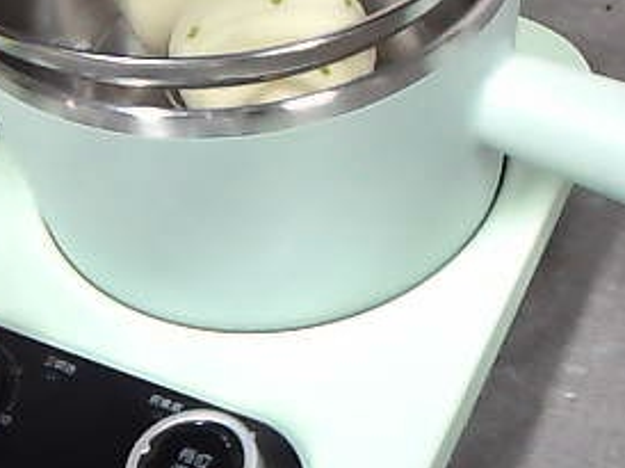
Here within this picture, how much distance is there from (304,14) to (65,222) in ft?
0.292

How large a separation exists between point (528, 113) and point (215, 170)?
0.082m

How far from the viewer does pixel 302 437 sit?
0.910ft

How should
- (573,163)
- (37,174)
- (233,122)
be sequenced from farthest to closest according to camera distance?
(37,174), (573,163), (233,122)

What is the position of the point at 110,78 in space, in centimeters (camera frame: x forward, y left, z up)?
(23.7, 4.4, 3.4)

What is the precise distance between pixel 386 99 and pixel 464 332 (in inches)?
3.22

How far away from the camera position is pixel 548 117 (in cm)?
26.4

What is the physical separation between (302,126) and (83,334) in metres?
0.107

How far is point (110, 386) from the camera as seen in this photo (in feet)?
0.964

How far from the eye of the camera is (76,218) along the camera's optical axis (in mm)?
292

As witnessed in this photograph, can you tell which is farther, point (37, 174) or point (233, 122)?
point (37, 174)

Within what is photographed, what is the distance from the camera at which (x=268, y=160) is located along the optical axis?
24.8cm

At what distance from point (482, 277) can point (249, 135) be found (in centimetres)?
9.9

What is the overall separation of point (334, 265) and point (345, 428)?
4.5cm

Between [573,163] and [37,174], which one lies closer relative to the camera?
[573,163]

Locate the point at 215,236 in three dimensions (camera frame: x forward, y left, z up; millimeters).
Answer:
(271, 25, -1)

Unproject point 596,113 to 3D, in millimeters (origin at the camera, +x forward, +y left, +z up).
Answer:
(258, -72, 31)

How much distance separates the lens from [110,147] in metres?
0.251

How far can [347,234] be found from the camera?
27.6 centimetres

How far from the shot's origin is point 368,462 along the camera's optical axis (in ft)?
0.885

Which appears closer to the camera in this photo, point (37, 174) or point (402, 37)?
point (402, 37)

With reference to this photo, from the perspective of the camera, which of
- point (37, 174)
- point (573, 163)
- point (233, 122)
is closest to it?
point (233, 122)

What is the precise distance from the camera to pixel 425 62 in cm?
24.9
